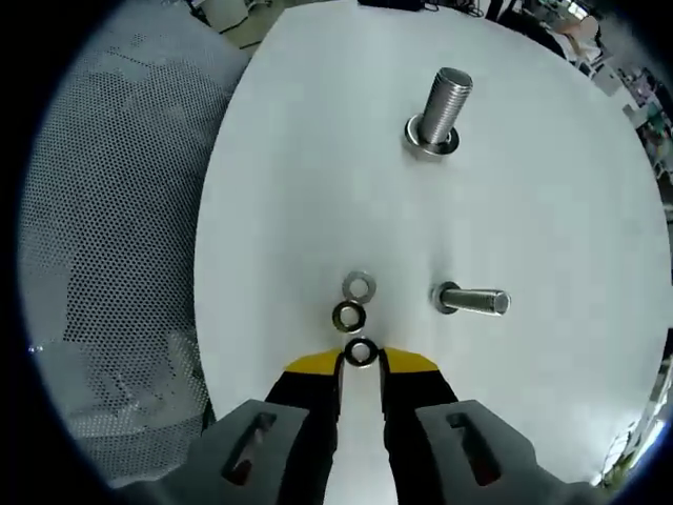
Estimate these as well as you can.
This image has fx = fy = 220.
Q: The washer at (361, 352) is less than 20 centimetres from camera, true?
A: yes
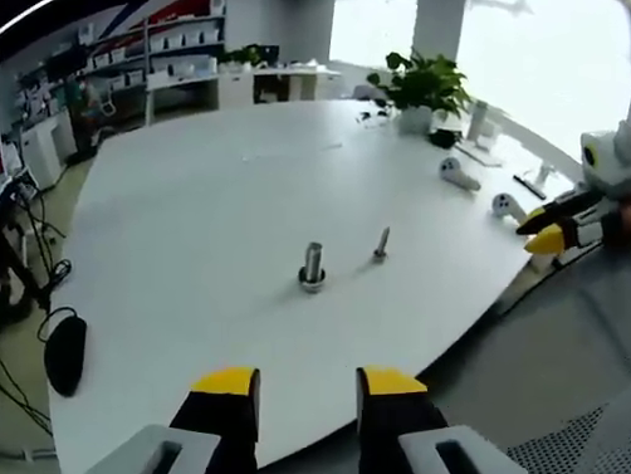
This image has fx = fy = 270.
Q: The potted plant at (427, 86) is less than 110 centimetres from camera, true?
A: yes
